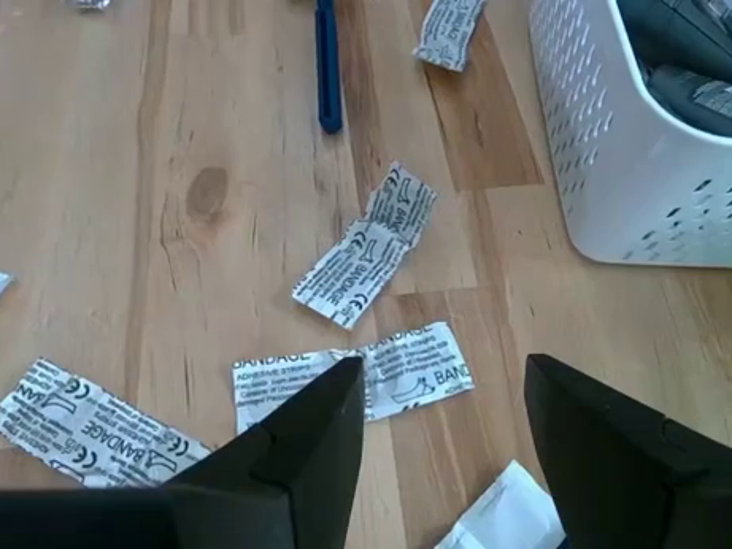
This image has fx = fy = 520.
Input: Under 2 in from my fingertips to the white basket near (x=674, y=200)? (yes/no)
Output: no
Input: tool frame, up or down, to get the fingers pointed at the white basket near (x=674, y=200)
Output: up
